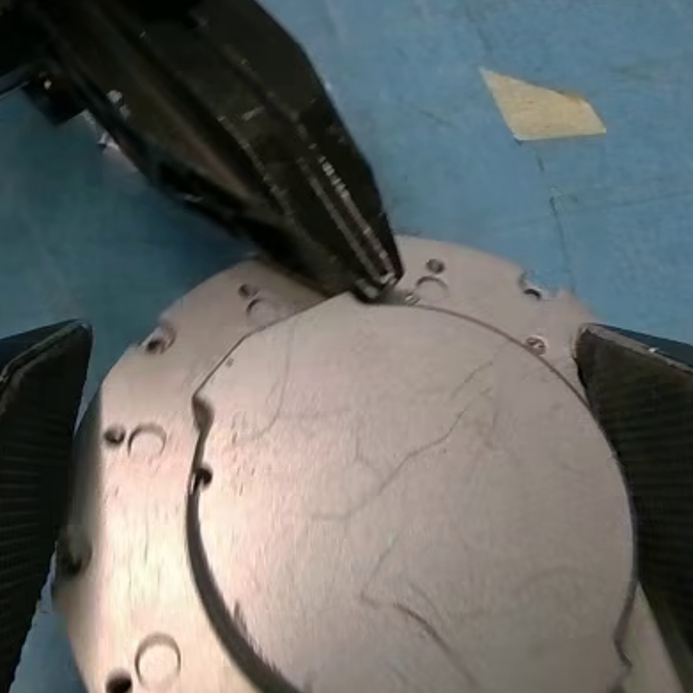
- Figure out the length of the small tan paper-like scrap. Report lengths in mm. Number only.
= 28
